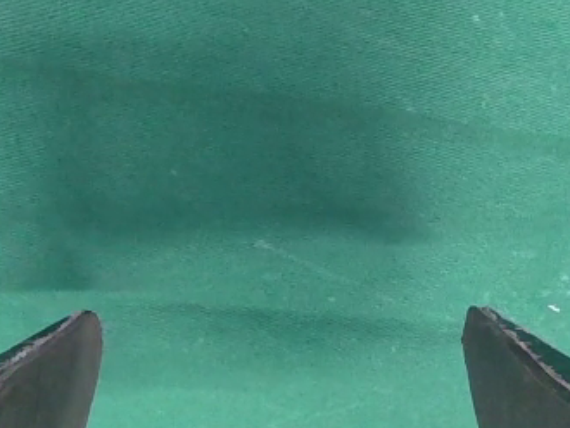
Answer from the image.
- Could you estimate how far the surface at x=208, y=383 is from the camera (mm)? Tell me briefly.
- 186 mm from the camera.
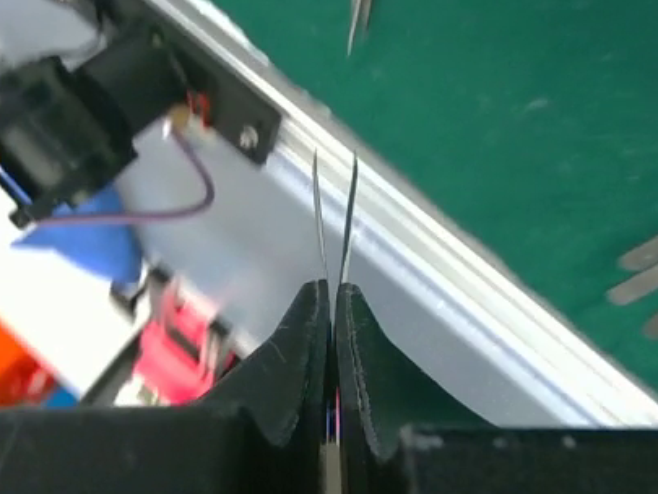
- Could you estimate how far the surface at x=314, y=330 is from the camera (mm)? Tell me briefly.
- 102 mm from the camera.
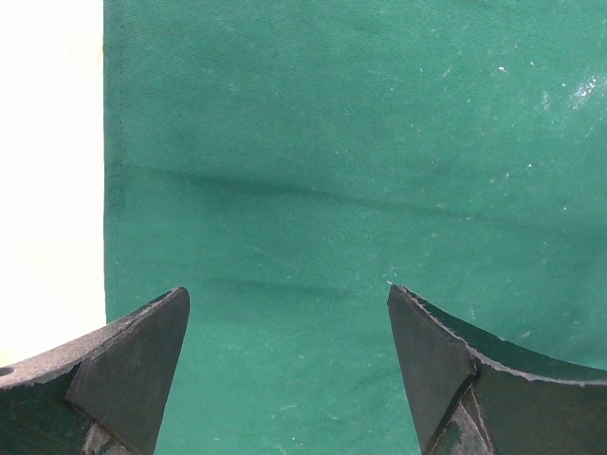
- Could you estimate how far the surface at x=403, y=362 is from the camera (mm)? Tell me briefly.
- 129 mm from the camera.
